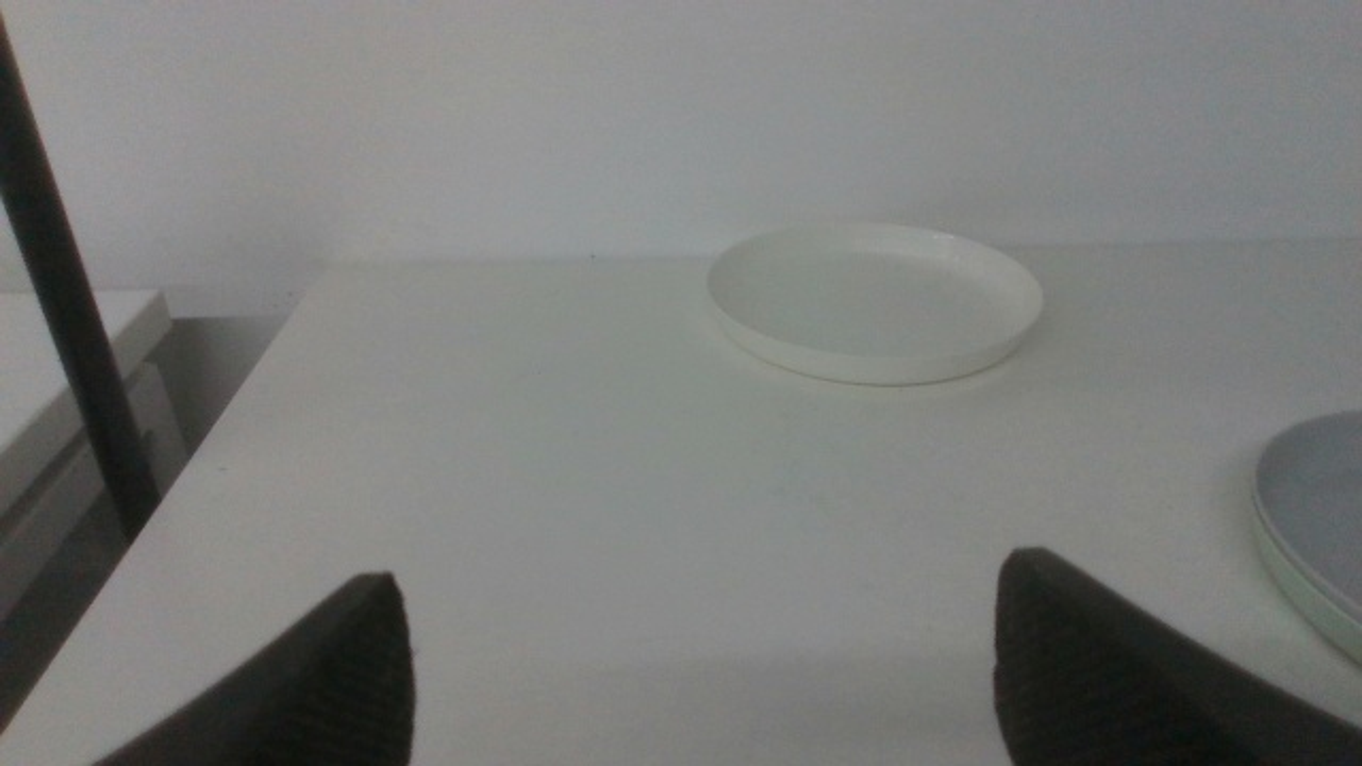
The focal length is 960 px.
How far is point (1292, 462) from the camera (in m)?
0.410
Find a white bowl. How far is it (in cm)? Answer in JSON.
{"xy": [875, 303], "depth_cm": 56.0}
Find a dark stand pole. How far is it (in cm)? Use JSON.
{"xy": [64, 277], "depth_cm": 39.8}
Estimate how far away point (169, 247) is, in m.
0.635
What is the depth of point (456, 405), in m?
0.482
